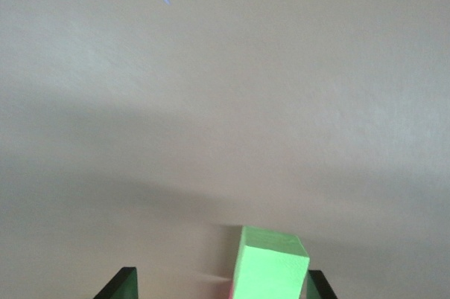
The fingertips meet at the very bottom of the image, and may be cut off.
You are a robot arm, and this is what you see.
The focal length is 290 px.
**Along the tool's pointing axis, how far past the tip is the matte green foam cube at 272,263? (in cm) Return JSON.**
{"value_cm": 9.0}

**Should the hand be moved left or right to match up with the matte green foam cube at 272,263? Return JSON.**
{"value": "right"}

